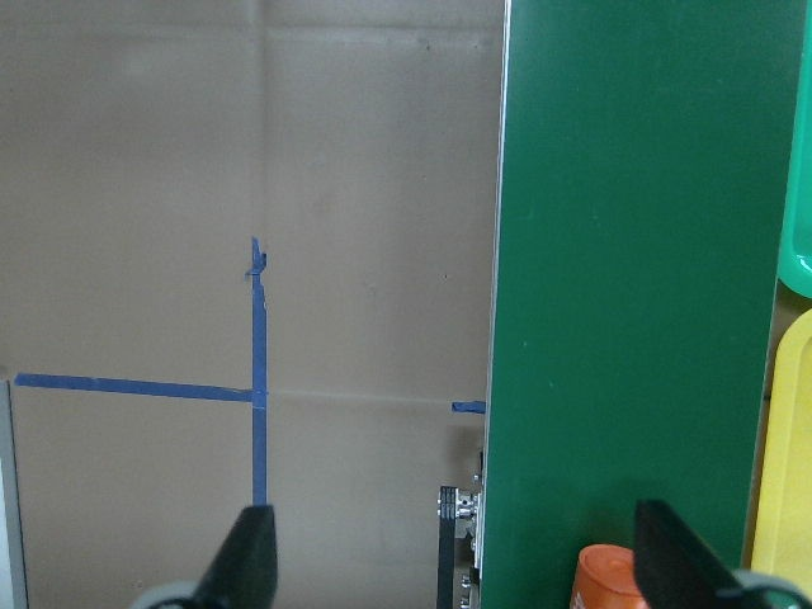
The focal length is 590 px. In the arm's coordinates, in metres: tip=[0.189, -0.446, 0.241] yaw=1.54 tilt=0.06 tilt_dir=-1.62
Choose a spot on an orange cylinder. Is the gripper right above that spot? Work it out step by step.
Orange cylinder: pixel (610, 565)
Spot straight below the gripper: (448, 349)
Gap right in the image ≈ 0.088 m
Gap up in the image ≈ -0.106 m
Image right, in the arm's axes = (cos(yaw), sin(yaw)) = (cos(1.54), sin(1.54)) = (0.031, 1.000)
Image up, in the arm's axes = (-sin(yaw), cos(yaw)) = (-1.000, 0.031)
Move = gap right × image right + gap up × image up = 0.088 × (0.031, 1.000) + (-0.106) × (-1.000, 0.031) = (0.109, 0.085) m
New position = tip + move = (0.189, -0.446) + (0.109, 0.085) = (0.298, -0.361) m
Length of the move = √(0.109² + 0.085²) = 0.138 m
Lined up (within 0.02 m)? 0.138 ≥ 0.02, so no
